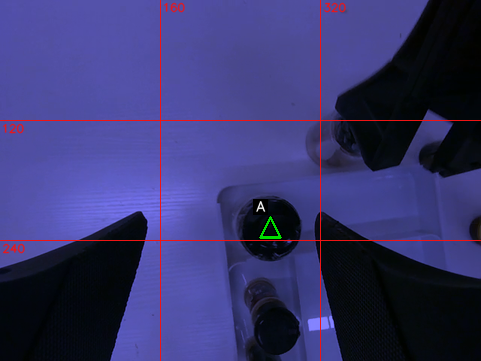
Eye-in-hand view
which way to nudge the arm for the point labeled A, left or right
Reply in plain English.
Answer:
Aligning the TCP with the point labeled A requires a shift to the right.
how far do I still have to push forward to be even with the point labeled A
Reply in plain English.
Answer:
The point labeled A lies ahead of the gripper tips, along the gripper axis, by 0.04 m.
